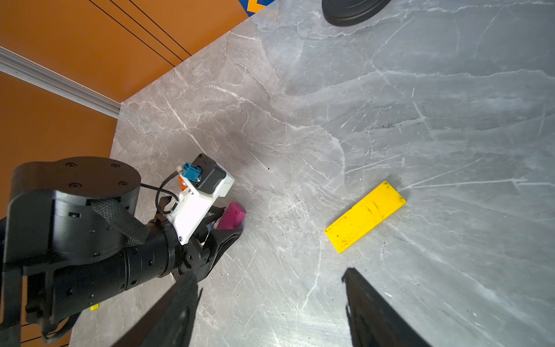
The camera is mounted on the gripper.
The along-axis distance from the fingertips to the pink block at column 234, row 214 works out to 0.188 m.
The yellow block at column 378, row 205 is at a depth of 0.216 m.
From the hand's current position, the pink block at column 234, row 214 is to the left.
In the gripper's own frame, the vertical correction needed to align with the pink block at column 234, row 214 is 0.114 m down.
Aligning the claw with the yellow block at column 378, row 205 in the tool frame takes 0.118 m to the right and 0.042 m down.
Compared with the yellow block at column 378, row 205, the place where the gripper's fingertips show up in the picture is lower.
